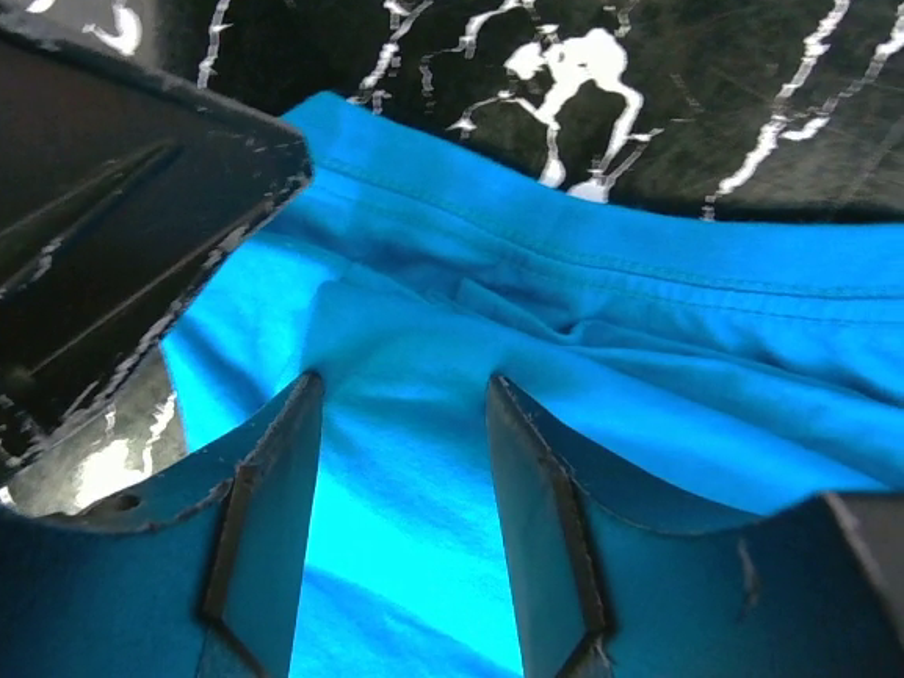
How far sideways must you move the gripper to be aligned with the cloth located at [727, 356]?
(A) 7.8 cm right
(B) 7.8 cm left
A
